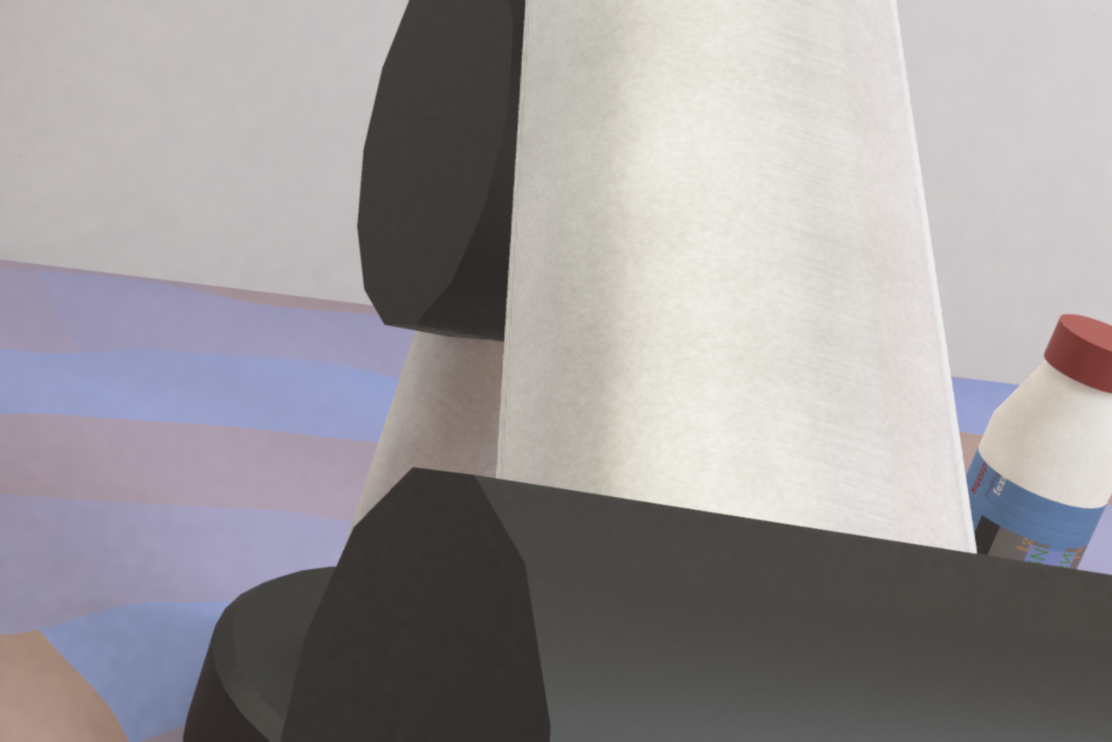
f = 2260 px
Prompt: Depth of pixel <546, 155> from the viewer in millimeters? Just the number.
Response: 348

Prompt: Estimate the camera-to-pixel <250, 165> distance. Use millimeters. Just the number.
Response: 822

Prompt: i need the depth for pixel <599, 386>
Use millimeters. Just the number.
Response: 297

